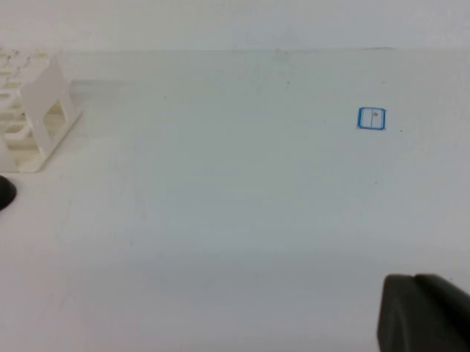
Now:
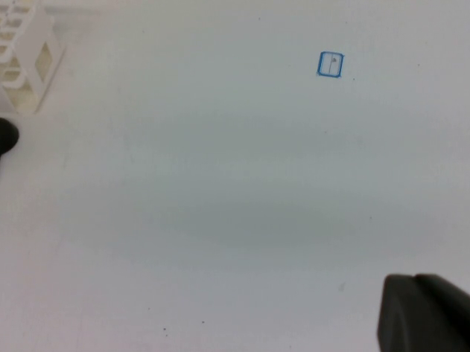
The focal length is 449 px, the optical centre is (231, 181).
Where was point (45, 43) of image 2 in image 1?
[58, 101]
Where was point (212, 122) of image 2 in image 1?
[239, 176]
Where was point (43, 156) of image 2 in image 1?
[40, 215]
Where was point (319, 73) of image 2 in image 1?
[359, 126]
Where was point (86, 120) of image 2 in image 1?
[95, 177]
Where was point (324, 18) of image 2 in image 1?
[359, 79]
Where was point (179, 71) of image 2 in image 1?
[202, 129]
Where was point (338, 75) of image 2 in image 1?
[382, 128]
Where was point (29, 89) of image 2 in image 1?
[35, 148]
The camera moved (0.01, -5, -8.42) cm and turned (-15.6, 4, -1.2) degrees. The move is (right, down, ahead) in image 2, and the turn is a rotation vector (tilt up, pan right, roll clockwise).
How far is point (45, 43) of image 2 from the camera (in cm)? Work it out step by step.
In image 1: (58, 101)
Lens distortion: small
With the camera's turn undone = (58, 101) rotated by (15.6, -4, 1.2) degrees = (5, -45)
Disparity in y = -45 - 43 = -88 px
Pixels from centre = -45 - 181 = -226 px
Depth = (focal length * move down - pixels from centre * move ahead) / disparity = (449 * (-5) - (-226) * (-8.42)) / (-88) = (-2245 - 1902.92) / (-88) = -4147.92 / (-88) = 47.1 cm
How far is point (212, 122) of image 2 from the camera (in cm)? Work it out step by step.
In image 1: (239, 176)
Lens distortion: small
With the camera's turn undone = (239, 176) rotated by (15.6, -4, 1.2) degrees = (209, 50)
Disparity in y = 50 - 122 = -72 px
Pixels from centre = 50 - 181 = -131 px
Depth = (focal length * move down - pixels from centre * move ahead) / disparity = (449 * (-5) - (-131) * (-8.42)) / (-72) = (-2245 - 1103.02) / (-72) = -3348.02 / (-72) = 46.5 cm
